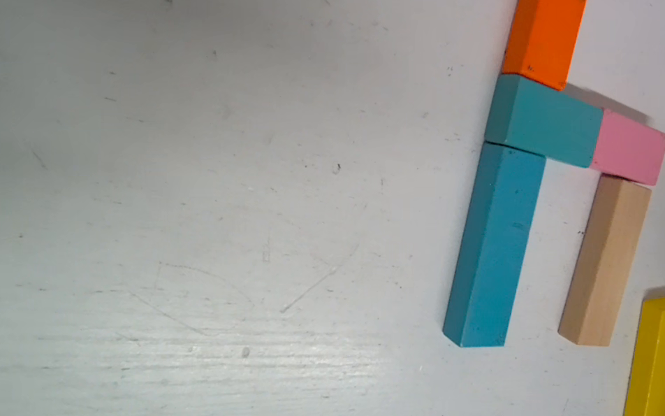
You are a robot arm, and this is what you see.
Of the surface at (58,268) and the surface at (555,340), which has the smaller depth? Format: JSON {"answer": "surface at (58,268)"}
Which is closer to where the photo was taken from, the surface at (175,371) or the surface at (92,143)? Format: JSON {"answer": "surface at (92,143)"}
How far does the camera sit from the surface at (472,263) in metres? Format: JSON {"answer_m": 0.213}
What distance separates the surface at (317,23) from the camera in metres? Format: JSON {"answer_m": 0.173}
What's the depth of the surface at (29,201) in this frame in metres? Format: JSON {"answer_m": 0.154}
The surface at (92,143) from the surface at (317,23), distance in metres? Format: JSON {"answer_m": 0.084}
